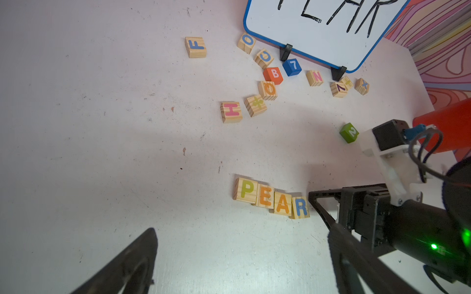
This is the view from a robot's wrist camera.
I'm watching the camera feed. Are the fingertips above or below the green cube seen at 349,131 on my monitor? In the image, the fingertips are below the green cube seen at 349,131.
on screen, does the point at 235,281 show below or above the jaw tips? In the camera image, the point at 235,281 is below the jaw tips.
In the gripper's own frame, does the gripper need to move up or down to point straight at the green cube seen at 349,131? In gripper coordinates, pointing straight at the green cube seen at 349,131 requires the gripper to move down.
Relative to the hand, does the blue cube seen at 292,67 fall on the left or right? I'm going with right.
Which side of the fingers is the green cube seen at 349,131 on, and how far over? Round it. I'd say 24 cm right.
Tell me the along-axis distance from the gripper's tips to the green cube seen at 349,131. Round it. Something like 26 cm.
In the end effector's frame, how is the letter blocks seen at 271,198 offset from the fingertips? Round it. You'd move 5 cm right, 9 cm down and 12 cm forward.
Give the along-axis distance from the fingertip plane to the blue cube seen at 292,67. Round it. 31 cm ahead.
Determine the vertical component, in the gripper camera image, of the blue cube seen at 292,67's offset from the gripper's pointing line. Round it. Moving 7 cm up aligns it.
